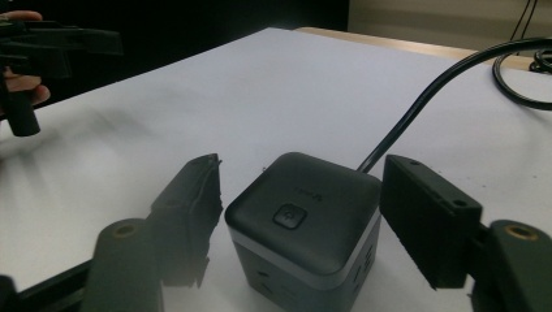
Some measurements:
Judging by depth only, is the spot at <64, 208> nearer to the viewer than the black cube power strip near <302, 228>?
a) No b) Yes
a
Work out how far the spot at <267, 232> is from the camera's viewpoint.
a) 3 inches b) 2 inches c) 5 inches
c
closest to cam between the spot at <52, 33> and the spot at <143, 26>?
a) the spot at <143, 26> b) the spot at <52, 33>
b
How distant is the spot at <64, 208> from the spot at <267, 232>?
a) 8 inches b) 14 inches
a
